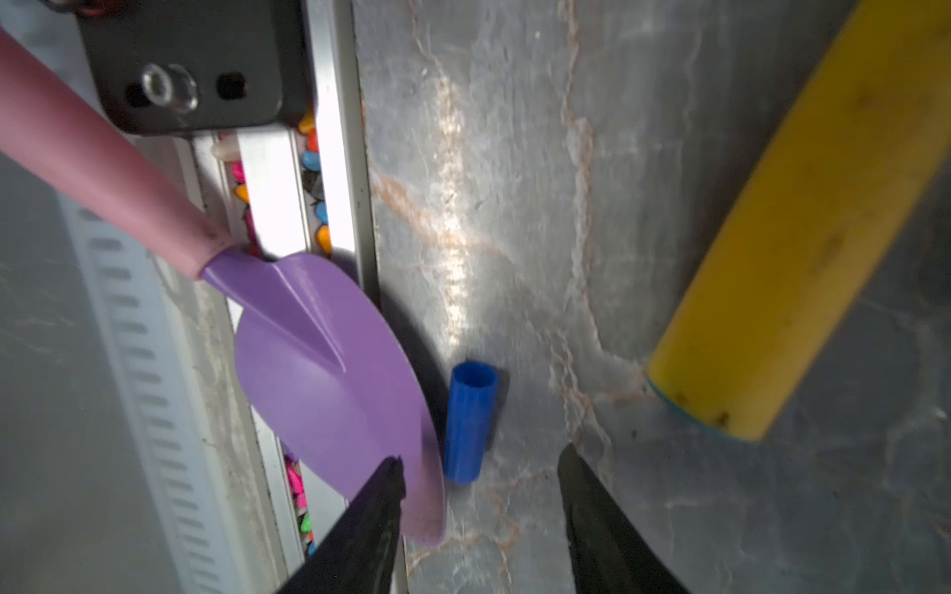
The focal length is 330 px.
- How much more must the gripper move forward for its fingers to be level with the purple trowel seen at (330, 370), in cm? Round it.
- 3 cm
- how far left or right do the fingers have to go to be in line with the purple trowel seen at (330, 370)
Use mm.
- left: 52 mm
